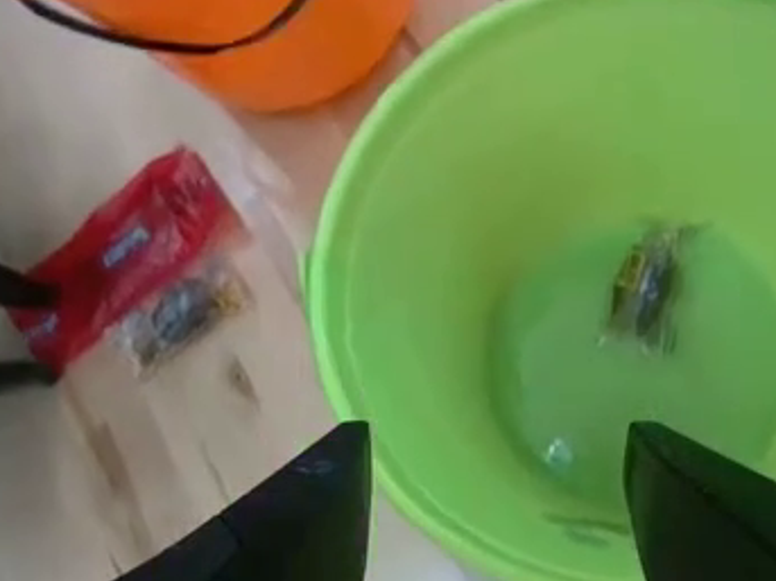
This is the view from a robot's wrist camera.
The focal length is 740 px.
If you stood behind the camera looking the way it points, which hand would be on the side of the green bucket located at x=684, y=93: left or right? right
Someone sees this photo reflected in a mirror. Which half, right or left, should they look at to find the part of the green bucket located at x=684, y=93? left
